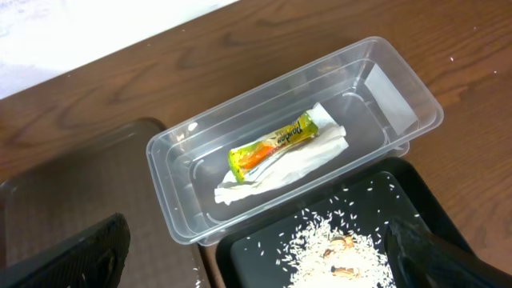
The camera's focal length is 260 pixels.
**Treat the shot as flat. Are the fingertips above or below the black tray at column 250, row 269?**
above

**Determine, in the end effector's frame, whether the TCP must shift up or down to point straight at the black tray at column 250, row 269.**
down

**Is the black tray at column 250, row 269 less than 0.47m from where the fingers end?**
yes

